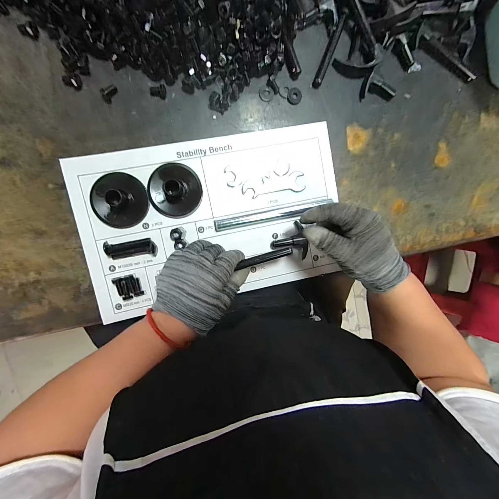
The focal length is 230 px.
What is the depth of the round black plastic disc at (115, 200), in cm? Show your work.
Endpoints: (89, 200), (149, 200)
Physical size ≈ 7.8 cm
Size in the image = 149 - 89 = 60 px
Distance from the camera = focal length * physical size / size in the image = 230 * 7.8 / 60 = 29.9 cm
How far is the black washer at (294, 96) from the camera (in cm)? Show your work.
Endpoints: (294, 87), (294, 105)
Physical size ≈ 2.7 cm
Size in the image = 105 - 87 = 18 px
Distance from the camera = focal length * physical size / size in the image = 230 * 2.7 / 18 = 34.5 cm
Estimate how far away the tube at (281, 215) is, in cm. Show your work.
Endpoints: (213, 222), (332, 202)
Physical size ≈ 18.0 cm
Size in the image = sqrt((332 - 213)^2 + (222 - 202)^2) = 121 px
Distance from the camera = focal length * physical size / size in the image = 230 * 18.0 / 121 = 34.2 cm
